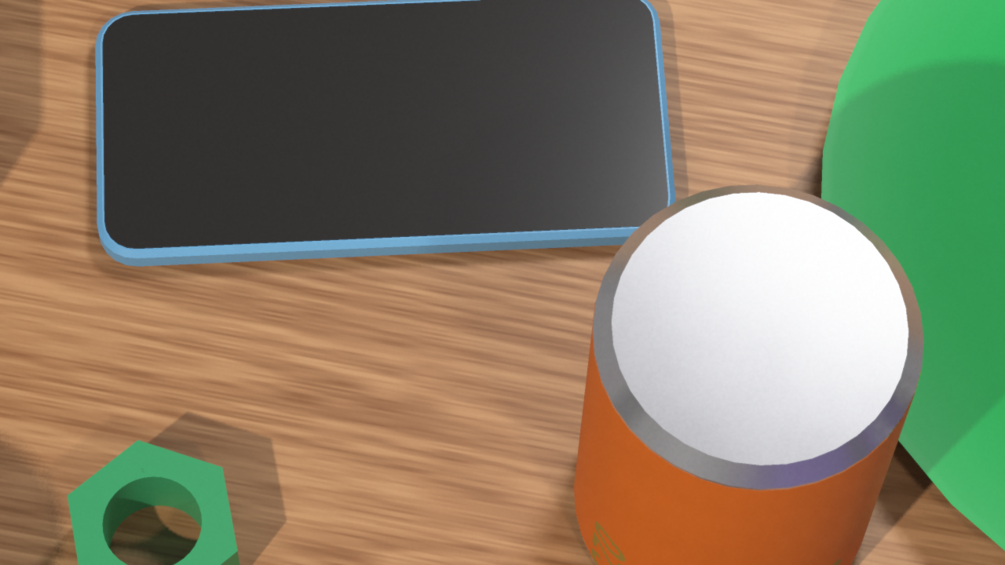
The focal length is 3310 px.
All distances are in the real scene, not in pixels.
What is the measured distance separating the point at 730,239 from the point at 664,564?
8.7 centimetres

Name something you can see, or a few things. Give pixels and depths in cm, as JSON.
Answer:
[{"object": "phone", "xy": [378, 129], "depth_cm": 86.8}]

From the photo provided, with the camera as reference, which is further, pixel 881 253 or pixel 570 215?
pixel 570 215

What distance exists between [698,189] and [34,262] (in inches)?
6.86

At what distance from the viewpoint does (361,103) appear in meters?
0.871

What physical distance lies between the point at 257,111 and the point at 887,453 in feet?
0.691

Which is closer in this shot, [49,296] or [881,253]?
[881,253]

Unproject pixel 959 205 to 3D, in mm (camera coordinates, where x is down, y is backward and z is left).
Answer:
(-20, -862, -119)

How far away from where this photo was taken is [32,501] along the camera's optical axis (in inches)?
32.76

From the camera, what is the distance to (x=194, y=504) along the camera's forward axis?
2.683ft

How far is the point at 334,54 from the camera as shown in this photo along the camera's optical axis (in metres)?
0.877

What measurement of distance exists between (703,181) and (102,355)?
0.164m

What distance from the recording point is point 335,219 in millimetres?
857

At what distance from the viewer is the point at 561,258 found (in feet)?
2.830

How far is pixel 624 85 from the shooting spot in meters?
0.875

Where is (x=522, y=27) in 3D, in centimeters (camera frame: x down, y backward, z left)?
(-6.8, -88.1, -0.5)

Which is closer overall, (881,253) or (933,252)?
(881,253)

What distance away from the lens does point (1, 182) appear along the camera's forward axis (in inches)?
34.19
